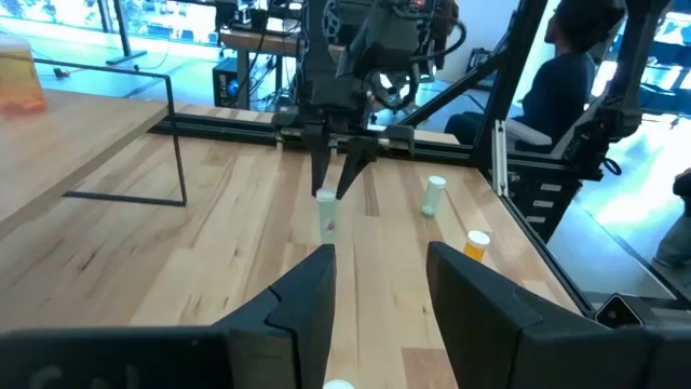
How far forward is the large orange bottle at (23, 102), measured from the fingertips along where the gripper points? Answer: It's 25.7 cm.
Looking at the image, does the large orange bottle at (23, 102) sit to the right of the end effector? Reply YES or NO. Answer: NO.
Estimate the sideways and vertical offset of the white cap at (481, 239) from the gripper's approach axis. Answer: Go 14.8 cm right and 13.5 cm down.
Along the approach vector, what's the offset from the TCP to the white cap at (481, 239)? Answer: The white cap at (481, 239): 28.3 cm.
